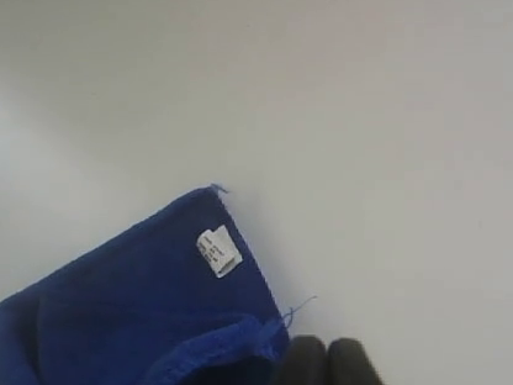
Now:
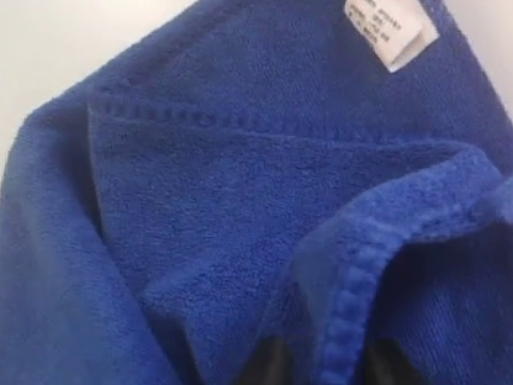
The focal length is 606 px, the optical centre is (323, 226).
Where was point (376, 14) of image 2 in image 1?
[211, 247]
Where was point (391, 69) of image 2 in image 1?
[218, 276]
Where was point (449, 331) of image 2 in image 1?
out of view
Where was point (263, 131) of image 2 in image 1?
[145, 310]
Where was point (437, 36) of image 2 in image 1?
[241, 260]
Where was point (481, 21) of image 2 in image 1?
[270, 252]
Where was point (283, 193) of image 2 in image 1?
[153, 346]
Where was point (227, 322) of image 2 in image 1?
out of view
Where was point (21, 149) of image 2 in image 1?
out of view
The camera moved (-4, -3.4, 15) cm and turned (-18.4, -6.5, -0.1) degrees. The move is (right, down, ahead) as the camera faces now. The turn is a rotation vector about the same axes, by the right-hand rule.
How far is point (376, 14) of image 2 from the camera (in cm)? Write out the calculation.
In image 1: (211, 247)
Lens distortion: small
With the camera's turn undone = (211, 247) rotated by (18.4, 6.5, 0.1) degrees = (278, 48)
Disparity in x = 278 − 376 = -98 px
Pixels from centre = 278 − 323 = -45 px
Depth = (focal length × move right − pixels from centre × move ahead) ÷ disparity = (606 × (-4) − (-45) × 15) ÷ (-98) = (-2424 − (-675)) ÷ (-98) = -1749 ÷ (-98) = 17.8 cm
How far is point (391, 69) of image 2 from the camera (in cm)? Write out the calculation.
In image 1: (218, 276)
Lens distortion: small
With the camera's turn undone = (218, 276) rotated by (18.4, 6.5, 0.1) degrees = (287, 79)
Disparity in x = 287 − 391 = -104 px
Pixels from centre = 287 − 323 = -36 px
Depth = (focal length × move right − pixels from centre × move ahead) ÷ disparity = (606 × (-4) − (-36) × 15) ÷ (-104) = (-2424 − (-540)) ÷ (-104) = -1884 ÷ (-104) = 18.1 cm
